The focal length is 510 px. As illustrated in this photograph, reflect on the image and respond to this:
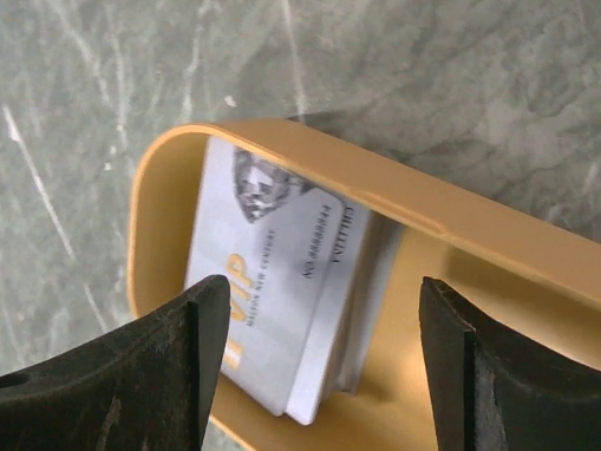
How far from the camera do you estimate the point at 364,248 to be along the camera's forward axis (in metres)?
0.142

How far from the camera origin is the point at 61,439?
66 millimetres

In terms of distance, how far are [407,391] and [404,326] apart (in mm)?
25

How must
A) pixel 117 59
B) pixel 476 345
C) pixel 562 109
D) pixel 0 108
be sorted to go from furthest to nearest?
pixel 0 108
pixel 117 59
pixel 562 109
pixel 476 345

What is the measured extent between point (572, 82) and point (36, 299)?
340mm

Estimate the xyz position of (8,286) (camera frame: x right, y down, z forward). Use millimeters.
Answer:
(-201, 42, 371)

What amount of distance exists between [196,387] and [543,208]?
0.102 meters

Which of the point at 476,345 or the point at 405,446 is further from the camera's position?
the point at 405,446

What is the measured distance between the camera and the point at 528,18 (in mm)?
129

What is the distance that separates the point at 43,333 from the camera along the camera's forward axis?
35.5 cm

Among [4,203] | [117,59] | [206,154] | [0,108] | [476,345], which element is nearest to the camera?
[476,345]

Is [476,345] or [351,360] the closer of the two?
[476,345]

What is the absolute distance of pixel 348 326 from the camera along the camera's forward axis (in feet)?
0.535

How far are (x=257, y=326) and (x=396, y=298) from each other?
47 mm

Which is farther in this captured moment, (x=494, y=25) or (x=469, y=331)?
(x=494, y=25)

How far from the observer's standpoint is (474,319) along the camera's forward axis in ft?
0.348

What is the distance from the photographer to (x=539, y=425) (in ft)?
0.190

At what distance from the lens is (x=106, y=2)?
9.13 inches

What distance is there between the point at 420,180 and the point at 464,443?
0.070 metres

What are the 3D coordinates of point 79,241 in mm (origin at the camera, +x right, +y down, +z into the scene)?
(-123, 9, 297)

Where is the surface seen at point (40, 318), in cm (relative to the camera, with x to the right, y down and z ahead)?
(-17.1, 6.1, 35.3)

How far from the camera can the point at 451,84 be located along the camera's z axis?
0.145m

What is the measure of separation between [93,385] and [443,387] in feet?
0.238
